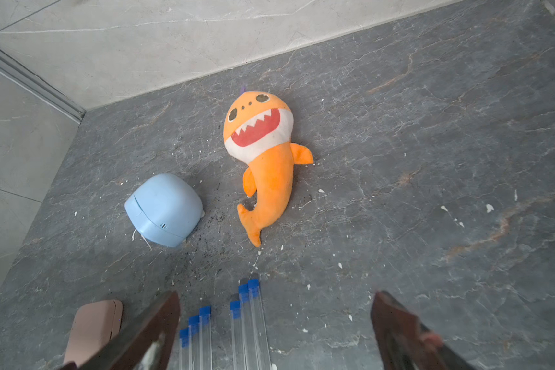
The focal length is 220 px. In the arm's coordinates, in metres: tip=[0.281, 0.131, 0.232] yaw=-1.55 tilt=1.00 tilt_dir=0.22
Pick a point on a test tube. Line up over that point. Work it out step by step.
Test tube: at (253, 284)
Going straight down, the gripper lands at: (329, 303)
Gap right in the image: about -0.103 m
Gap up in the image: about 0.022 m
Image right, in the arm's axes = (cos(yaw), sin(yaw)) = (cos(-1.55), sin(-1.55)) = (0.021, -1.000)
Image up, in the arm's axes = (-sin(yaw), cos(yaw)) = (1.000, 0.021)
Move = gap right * image right + gap up * image up = -0.103 * (0.021, -1.000) + 0.022 * (1.000, 0.021) = (0.020, 0.103) m
Goal = tip + move = (0.281, 0.131) + (0.020, 0.103) = (0.301, 0.234) m
Length of the move = sqrt(0.020^2 + 0.103^2) = 0.105 m
Already lined up (within 0.02 m)? 0.105 >= 0.02, so no
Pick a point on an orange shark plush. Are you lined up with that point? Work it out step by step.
Orange shark plush: at (260, 117)
Going straight down, the gripper lands at: (329, 303)
Gap right in the image: about -0.069 m
Gap up in the image: about 0.227 m
Image right, in the arm's axes = (cos(yaw), sin(yaw)) = (cos(-1.55), sin(-1.55)) = (0.021, -1.000)
Image up, in the arm's axes = (-sin(yaw), cos(yaw)) = (1.000, 0.021)
Move = gap right * image right + gap up * image up = -0.069 * (0.021, -1.000) + 0.227 * (1.000, 0.021) = (0.226, 0.074) m
Goal = tip + move = (0.281, 0.131) + (0.226, 0.074) = (0.507, 0.205) m
Length of the move = sqrt(0.226^2 + 0.074^2) = 0.238 m
Lined up (within 0.02 m)? 0.238 >= 0.02, so no
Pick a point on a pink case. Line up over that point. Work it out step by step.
Pink case: at (95, 327)
Going straight down, the gripper lands at: (329, 303)
Gap right in the image: about -0.354 m
Gap up in the image: about -0.034 m
Image right, in the arm's axes = (cos(yaw), sin(yaw)) = (cos(-1.55), sin(-1.55)) = (0.021, -1.000)
Image up, in the arm's axes = (-sin(yaw), cos(yaw)) = (1.000, 0.021)
Move = gap right * image right + gap up * image up = -0.354 * (0.021, -1.000) + (-0.034) * (1.000, 0.021) = (-0.041, 0.353) m
Goal = tip + move = (0.281, 0.131) + (-0.041, 0.353) = (0.240, 0.484) m
Length of the move = sqrt((-0.041)^2 + 0.353^2) = 0.355 m
Already lined up (within 0.02 m)? 0.355 >= 0.02, so no
